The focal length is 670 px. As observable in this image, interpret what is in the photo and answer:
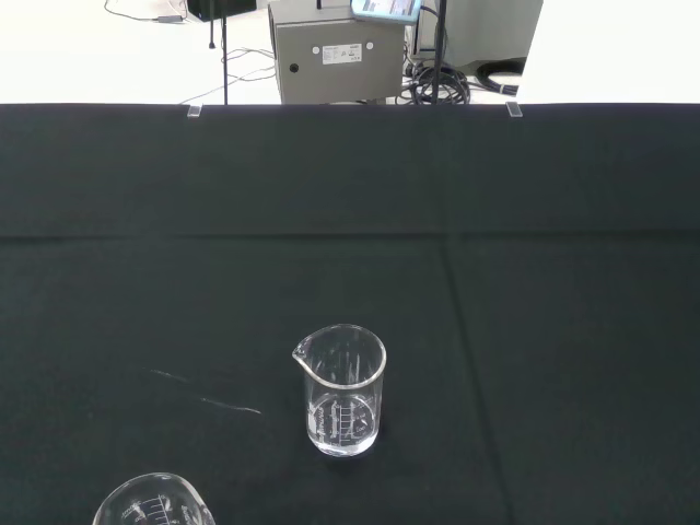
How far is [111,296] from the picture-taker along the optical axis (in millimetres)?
720

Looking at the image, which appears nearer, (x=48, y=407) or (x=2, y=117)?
(x=48, y=407)

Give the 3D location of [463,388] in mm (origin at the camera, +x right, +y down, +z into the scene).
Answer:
(104, 119, 634)

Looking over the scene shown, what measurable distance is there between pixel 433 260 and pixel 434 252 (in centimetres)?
1.6

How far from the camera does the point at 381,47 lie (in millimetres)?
2151

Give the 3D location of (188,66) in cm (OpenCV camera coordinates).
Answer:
(-65.4, -78.9, 268.0)

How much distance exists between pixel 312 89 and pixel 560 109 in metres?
1.260

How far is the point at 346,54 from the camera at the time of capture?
2.140 metres

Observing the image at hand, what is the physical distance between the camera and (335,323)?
69.6 cm

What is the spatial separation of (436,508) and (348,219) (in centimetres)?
39.4

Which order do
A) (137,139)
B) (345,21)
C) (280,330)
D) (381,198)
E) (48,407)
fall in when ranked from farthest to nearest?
(345,21), (137,139), (381,198), (280,330), (48,407)

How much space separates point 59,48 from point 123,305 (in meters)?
2.458

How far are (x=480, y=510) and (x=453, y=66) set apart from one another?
246.7cm

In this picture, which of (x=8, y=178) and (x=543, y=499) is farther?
(x=8, y=178)

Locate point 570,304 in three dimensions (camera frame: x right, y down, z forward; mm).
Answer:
(235, 44, 726)

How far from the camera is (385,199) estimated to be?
0.868 metres

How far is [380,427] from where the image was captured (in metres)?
0.598

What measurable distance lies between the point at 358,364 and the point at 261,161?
0.445 m

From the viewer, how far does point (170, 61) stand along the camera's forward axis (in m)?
2.710

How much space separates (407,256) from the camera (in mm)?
781

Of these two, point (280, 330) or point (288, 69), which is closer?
point (280, 330)

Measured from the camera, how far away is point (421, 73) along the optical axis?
259.7 centimetres

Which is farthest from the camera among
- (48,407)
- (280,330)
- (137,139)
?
(137,139)
